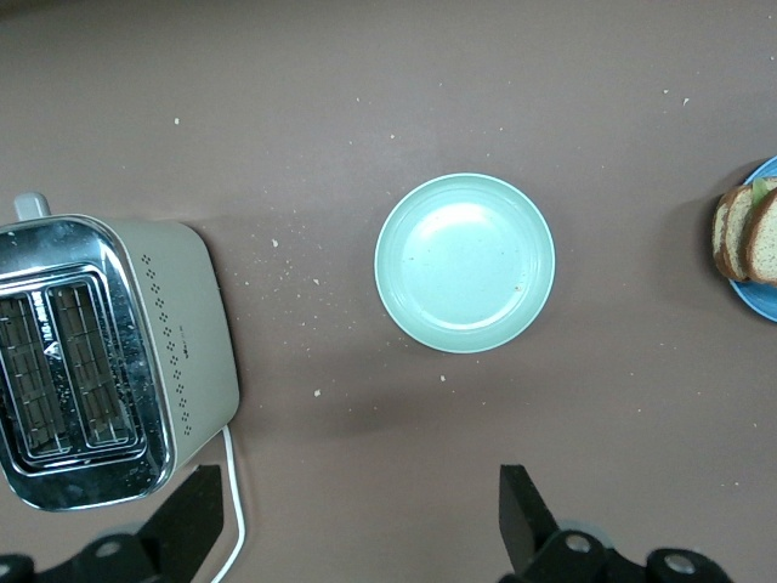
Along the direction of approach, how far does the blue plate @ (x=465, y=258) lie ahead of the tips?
Looks like 15.1 inches.
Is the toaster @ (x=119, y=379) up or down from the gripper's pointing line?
In the gripper's own frame, the vertical direction toward the toaster @ (x=119, y=379) is down.
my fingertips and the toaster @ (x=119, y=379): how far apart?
12.1 inches from the fingertips.
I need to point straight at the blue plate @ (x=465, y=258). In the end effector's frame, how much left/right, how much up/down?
The gripper should go 3.7 inches to the right and 2.9 inches up.
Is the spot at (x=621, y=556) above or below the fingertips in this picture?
In the picture, the spot at (x=621, y=556) is below the fingertips.
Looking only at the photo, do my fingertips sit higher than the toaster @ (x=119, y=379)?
No.
